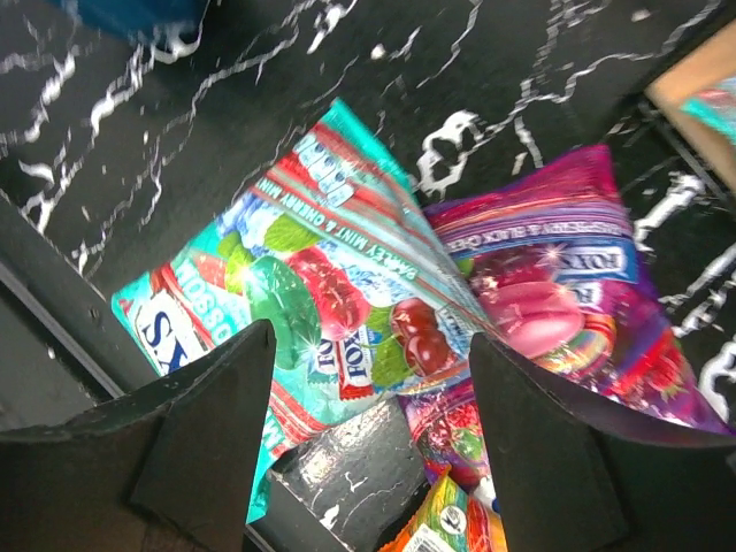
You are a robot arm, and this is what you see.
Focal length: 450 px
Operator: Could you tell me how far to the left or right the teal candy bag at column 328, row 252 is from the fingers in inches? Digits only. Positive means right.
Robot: -0.7
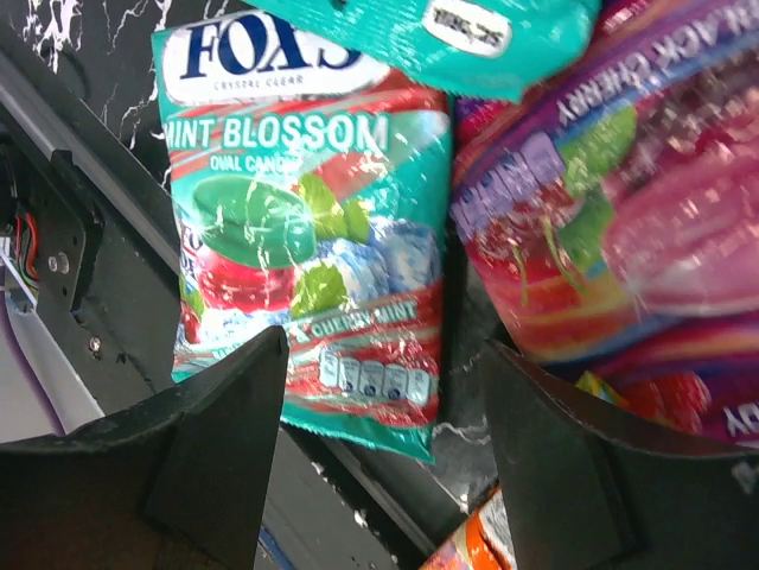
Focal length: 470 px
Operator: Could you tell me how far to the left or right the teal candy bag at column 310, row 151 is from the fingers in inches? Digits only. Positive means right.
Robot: -0.8
